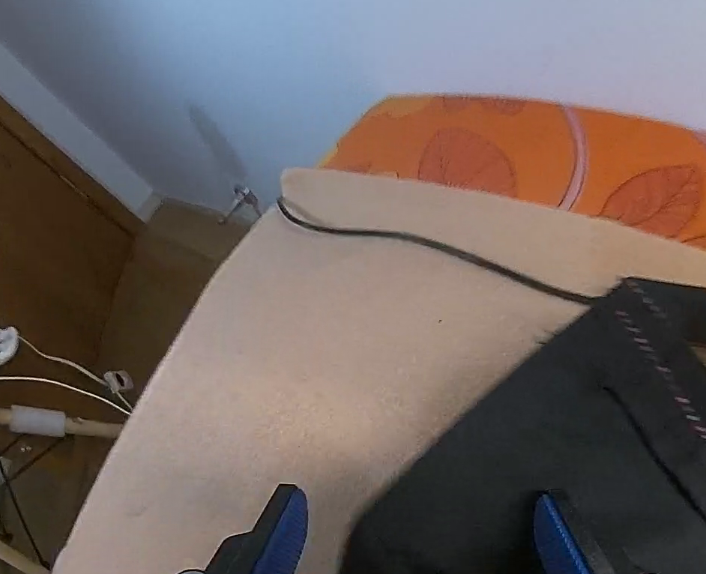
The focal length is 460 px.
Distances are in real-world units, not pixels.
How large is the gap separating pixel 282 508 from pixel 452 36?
0.971ft

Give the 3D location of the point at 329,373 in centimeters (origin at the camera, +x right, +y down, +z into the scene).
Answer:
(-1.1, 4.0, 21.4)

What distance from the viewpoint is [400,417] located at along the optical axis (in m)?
0.18

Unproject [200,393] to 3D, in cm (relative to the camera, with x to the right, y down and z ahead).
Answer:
(-9.0, 5.9, 25.5)

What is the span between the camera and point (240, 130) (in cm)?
62.2

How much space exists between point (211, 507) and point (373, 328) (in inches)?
4.72

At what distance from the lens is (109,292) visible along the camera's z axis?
122.0cm

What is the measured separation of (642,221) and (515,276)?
0.07 m

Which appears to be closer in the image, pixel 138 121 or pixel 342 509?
pixel 342 509

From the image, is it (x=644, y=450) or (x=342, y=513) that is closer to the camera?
(x=644, y=450)

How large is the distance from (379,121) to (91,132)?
119.2cm

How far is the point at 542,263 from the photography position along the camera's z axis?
7.42 inches

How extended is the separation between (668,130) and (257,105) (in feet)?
1.50

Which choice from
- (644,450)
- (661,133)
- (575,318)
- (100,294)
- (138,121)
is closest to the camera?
(644,450)

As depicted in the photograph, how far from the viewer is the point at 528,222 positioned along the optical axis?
20.7 centimetres

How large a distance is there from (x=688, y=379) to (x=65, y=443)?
2.512 ft

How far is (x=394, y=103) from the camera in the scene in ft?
1.16

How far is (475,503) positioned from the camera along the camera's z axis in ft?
0.42

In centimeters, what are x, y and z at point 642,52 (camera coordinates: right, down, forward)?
(14.7, -13.6, 19.0)

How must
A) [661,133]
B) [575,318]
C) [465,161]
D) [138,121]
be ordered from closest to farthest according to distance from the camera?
[575,318]
[661,133]
[465,161]
[138,121]

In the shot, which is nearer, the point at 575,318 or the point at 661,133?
the point at 575,318

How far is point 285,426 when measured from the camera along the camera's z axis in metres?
0.21

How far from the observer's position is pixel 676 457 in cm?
10.6
